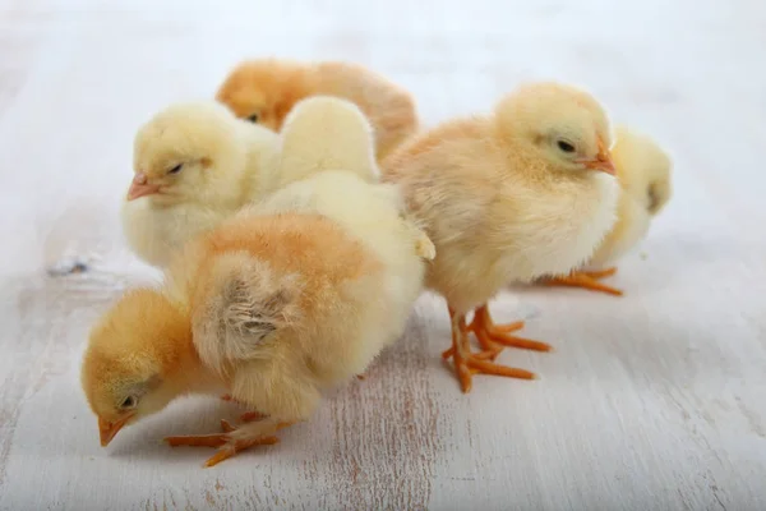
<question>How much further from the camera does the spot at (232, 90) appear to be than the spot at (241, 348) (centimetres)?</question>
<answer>12.9 centimetres</answer>
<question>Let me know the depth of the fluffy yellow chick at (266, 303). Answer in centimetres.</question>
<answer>35.6 centimetres</answer>
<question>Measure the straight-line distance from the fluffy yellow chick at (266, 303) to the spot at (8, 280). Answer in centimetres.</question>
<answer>14.8 centimetres</answer>
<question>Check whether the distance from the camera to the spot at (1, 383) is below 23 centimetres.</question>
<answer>no</answer>
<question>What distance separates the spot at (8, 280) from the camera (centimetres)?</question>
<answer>46.4 centimetres</answer>
